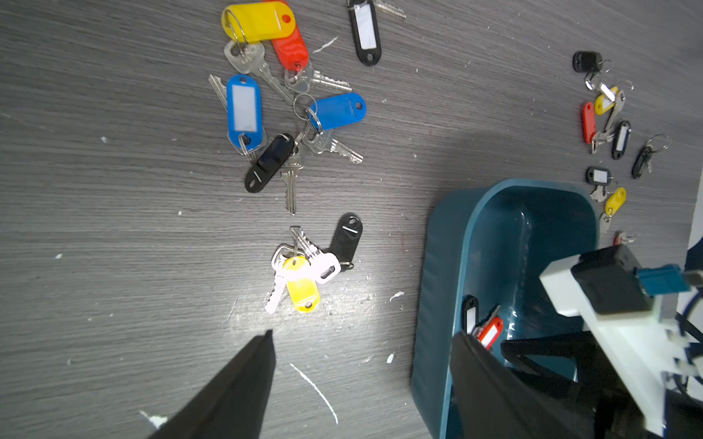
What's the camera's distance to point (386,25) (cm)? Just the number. 20.9
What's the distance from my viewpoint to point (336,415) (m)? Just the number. 0.230
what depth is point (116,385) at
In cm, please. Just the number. 16.9
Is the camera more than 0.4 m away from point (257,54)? no
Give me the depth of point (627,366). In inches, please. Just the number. 5.6
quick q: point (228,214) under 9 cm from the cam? no
